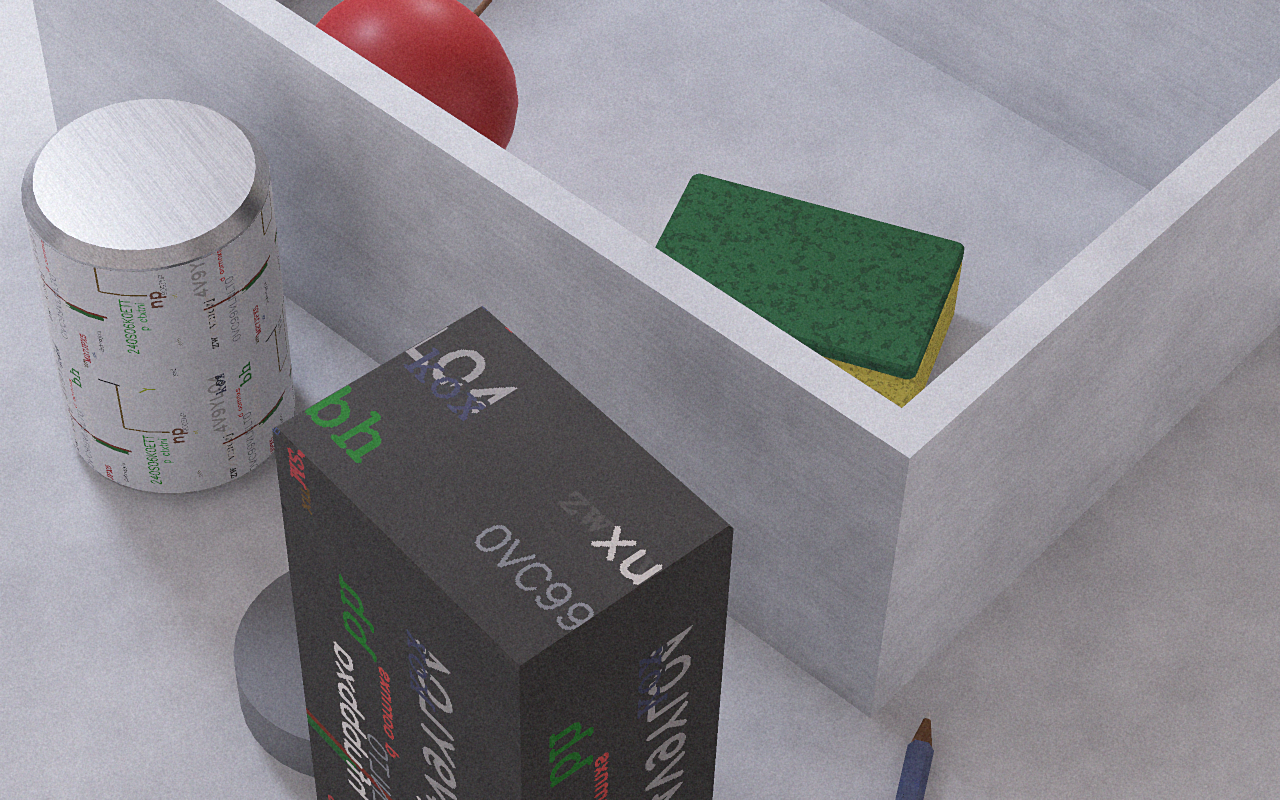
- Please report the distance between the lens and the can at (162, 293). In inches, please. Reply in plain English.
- I'd estimate 30.5 inches.
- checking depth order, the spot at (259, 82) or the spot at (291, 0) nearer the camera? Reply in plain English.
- Should be the spot at (259, 82).
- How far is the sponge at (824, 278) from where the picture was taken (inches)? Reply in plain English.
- 34.2 inches, roughly.
